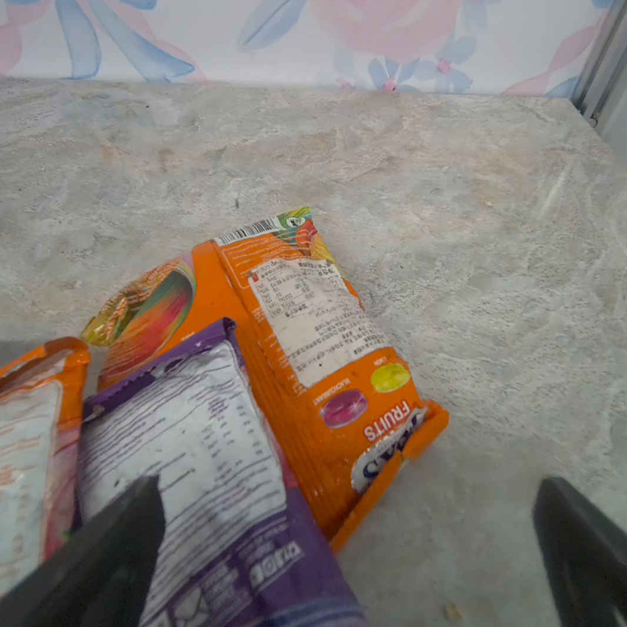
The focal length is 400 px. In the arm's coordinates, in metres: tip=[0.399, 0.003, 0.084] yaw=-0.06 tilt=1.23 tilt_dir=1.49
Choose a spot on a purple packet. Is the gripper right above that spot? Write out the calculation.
Purple packet: pixel (246, 559)
Where the gripper would land: (336, 552)
Error right in the picture: about -0.025 m
Error up in the picture: about -0.007 m
Picture right, in the arm's axes = (cos(yaw), sin(yaw)) = (cos(-0.06), sin(-0.06)) = (0.998, -0.060)
Picture up, in the arm's axes = (-sin(yaw), cos(yaw)) = (0.060, 0.998)
Move = error right * picture right + error up * picture up = -0.025 * (0.998, -0.060) + (-0.007) * (0.060, 0.998) = (-0.025, -0.005) m
Target = tip + move = (0.399, 0.003) + (-0.025, -0.005) = (0.374, -0.002) m
Length of the move = sqrt((-0.025)^2 + (-0.005)^2) = 0.025 m
Lined up (within 0.02 m)? 0.025 >= 0.02, so no
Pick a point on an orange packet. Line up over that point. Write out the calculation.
Orange packet: pixel (347, 412)
Where the gripper would land: (336, 552)
Error right in the picture: about 0.003 m
Error up in the picture: about 0.040 m
Picture right, in the arm's axes = (cos(yaw), sin(yaw)) = (cos(-0.06), sin(-0.06)) = (0.998, -0.060)
Picture up, in the arm's axes = (-sin(yaw), cos(yaw)) = (0.060, 0.998)
Move = error right * picture right + error up * picture up = 0.003 * (0.998, -0.060) + 0.040 * (0.060, 0.998) = (0.005, 0.040) m
Target = tip + move = (0.399, 0.003) + (0.005, 0.040) = (0.404, 0.043) m
Length of the move = sqrt(0.005^2 + 0.040^2) = 0.040 m
Lined up to begin with (within 0.02 m)? 0.040 >= 0.02, so no
